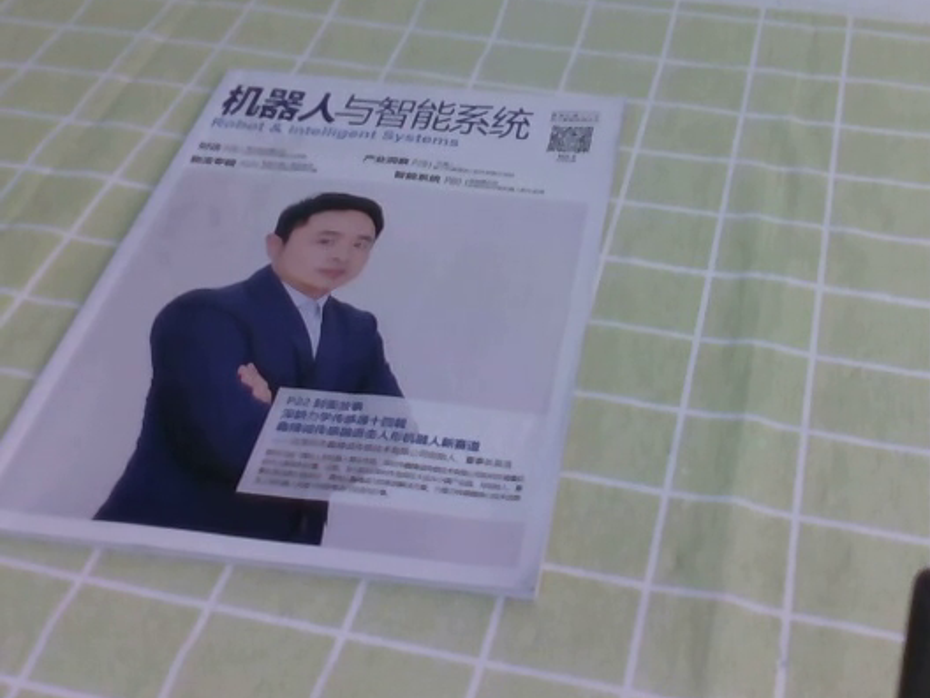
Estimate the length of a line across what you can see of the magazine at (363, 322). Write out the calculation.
Physical size: about 21.3 cm
Opposite edges: (94, 289), (580, 350)
Size in the image = sqrt((580 - 94)^2 + (350 - 289)^2) = 490 px
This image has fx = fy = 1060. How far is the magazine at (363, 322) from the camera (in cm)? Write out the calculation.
Distance from the camera = focal length * physical size / size in the image = 1060 * 21.3 / 490 = 46.1 cm
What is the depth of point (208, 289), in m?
0.46
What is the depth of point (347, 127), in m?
0.54
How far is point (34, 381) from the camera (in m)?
0.43
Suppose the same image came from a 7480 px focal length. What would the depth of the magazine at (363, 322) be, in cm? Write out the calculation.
Distance from the camera = focal length * physical size / size in the image = 7480 * 21.3 / 490 = 325.2 cm
